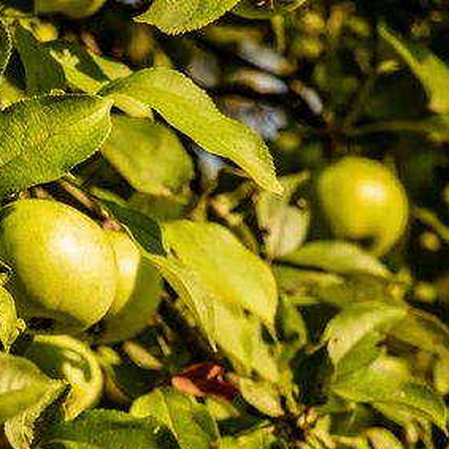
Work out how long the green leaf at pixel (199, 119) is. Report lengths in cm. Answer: Approximately 9.3 cm
